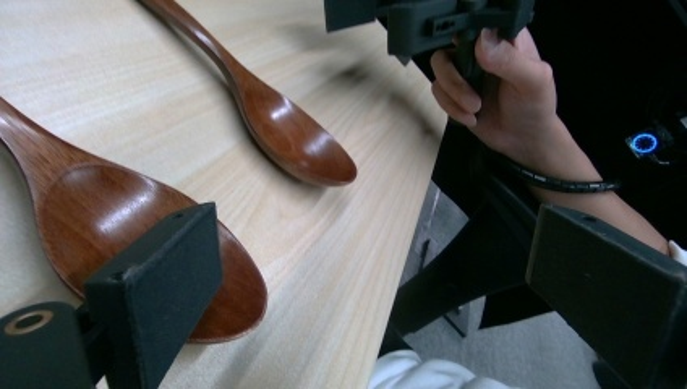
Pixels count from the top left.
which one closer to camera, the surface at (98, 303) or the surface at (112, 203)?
For the surface at (98, 303) versus the surface at (112, 203), closer to the camera is the surface at (98, 303).
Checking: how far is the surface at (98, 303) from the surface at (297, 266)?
Measured in 3D, the distance from the surface at (98, 303) to the surface at (297, 266) is 9.3 centimetres.
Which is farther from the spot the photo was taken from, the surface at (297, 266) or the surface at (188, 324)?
Comparing the surface at (297, 266) with the surface at (188, 324), the object at greater depth is the surface at (297, 266).
